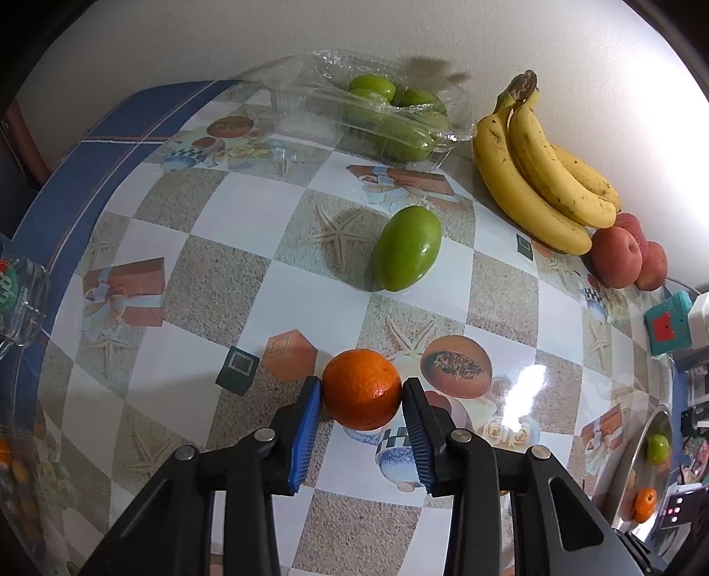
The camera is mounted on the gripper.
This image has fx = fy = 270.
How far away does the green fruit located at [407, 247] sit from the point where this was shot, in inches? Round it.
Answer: The camera is 6 in from the green fruit located at [407, 247].
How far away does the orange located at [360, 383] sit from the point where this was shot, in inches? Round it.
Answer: The camera is 4 in from the orange located at [360, 383].
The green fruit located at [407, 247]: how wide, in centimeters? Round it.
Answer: Something like 4 cm.
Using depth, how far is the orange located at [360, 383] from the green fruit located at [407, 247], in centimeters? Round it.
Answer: That's roughly 8 cm.
